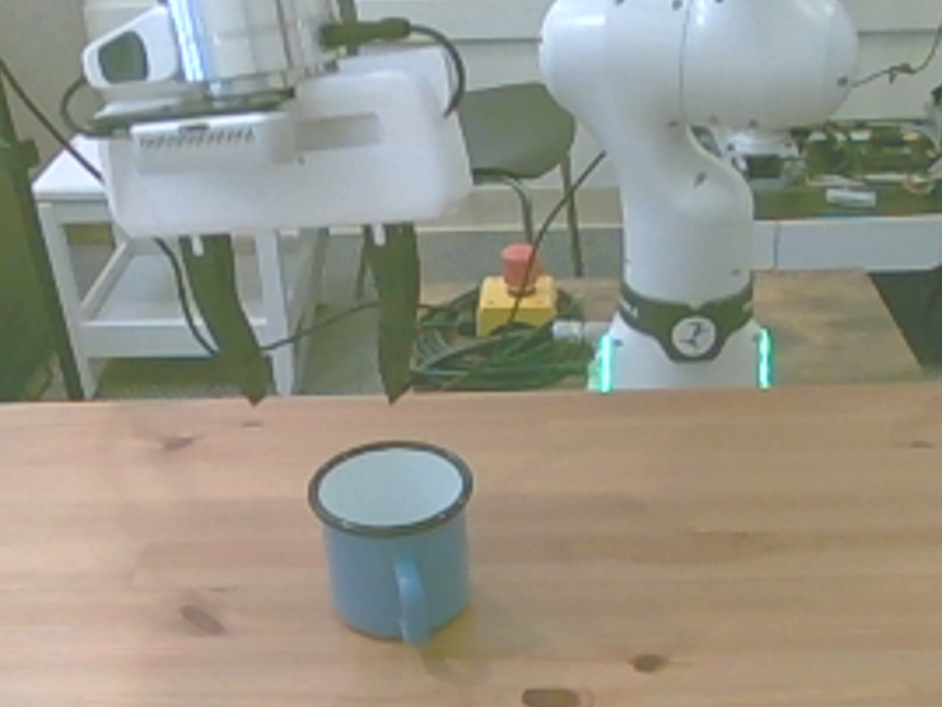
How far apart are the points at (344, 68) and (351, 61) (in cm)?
0.6
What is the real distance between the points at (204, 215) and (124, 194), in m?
0.05
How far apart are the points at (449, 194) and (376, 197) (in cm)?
3.8
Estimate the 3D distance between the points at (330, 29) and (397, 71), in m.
0.04
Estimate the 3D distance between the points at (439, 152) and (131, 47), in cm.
16.4
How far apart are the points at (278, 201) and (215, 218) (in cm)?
4.2
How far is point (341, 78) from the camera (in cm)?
66.8
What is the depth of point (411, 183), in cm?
67.8
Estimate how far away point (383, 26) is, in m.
0.66
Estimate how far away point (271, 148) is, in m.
0.70
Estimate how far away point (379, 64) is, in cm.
65.9
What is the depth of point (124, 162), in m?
0.73
